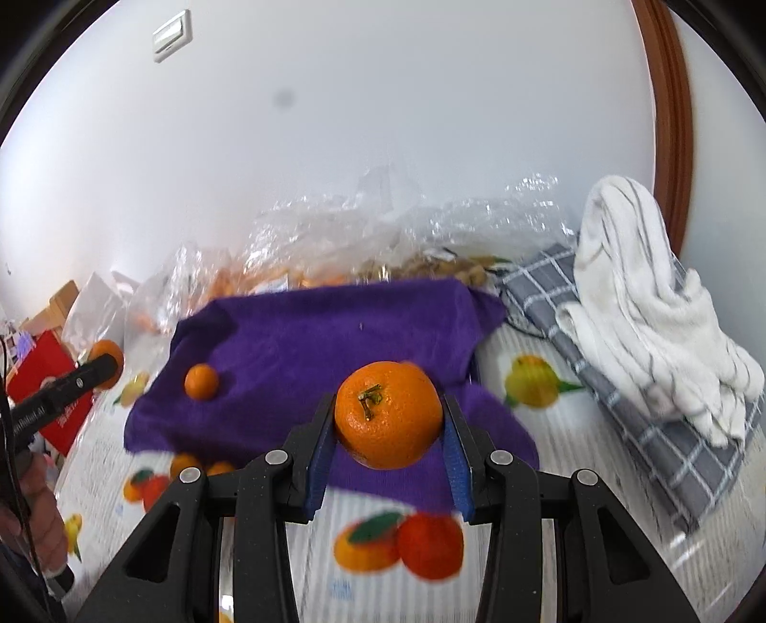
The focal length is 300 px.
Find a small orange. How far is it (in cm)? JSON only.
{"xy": [201, 381], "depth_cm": 25.1}
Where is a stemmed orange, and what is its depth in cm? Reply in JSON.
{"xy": [388, 422], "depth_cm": 9.5}
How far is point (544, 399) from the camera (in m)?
0.22
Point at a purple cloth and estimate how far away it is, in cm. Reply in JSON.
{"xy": [310, 344], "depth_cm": 31.2}
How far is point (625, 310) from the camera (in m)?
0.19
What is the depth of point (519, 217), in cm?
27.0
